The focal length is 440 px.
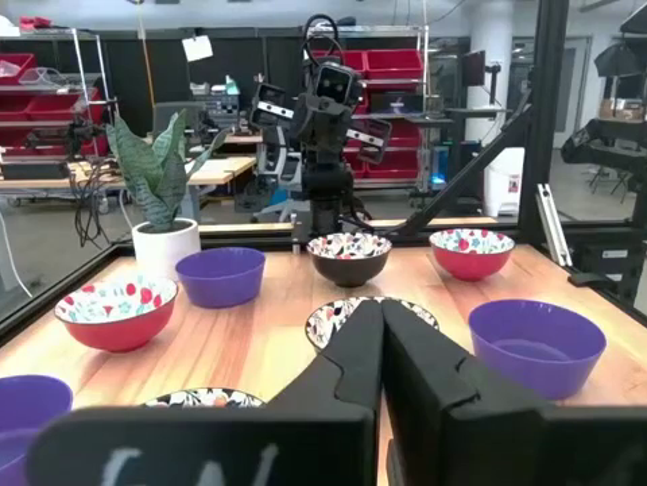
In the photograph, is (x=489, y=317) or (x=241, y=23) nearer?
(x=489, y=317)

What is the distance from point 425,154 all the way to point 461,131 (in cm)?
45.4

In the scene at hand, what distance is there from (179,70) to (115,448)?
5168 mm

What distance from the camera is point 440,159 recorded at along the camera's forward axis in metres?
4.458

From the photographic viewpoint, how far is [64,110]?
446.2 cm

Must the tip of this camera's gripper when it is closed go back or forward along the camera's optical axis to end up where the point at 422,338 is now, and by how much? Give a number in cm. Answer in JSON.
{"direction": "back", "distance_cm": 2.9}

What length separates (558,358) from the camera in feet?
1.370

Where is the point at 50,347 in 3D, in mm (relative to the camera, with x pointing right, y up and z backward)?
(-296, -114, -483)

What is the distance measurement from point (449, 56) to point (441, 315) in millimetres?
4369

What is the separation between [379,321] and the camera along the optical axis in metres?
0.089

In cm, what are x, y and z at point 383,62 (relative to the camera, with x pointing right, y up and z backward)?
(61.8, 184.2, -444.8)

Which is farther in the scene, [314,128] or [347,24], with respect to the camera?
[347,24]

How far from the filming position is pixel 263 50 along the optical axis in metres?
4.560

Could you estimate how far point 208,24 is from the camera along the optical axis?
14.761 ft

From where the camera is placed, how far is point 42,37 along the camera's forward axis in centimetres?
448.7

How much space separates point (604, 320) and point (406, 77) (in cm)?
433.6

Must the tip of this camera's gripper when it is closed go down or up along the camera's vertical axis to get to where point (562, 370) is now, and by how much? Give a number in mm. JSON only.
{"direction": "down", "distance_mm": 85}

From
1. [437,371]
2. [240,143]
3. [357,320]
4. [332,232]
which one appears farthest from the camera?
[240,143]

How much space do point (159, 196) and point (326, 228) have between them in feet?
0.892

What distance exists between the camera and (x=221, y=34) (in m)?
4.535

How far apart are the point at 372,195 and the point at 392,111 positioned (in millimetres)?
914

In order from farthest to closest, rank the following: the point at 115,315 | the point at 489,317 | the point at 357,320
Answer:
the point at 115,315 > the point at 489,317 > the point at 357,320

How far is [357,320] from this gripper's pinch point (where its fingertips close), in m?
0.020

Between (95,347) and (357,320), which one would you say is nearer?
(357,320)

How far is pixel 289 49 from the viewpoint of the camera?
4.539 meters

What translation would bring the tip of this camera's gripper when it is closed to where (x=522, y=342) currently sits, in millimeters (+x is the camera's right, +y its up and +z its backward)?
(195, -85, -341)

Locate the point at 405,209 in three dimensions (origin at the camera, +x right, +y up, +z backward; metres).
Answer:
(0.821, 0.330, -4.348)
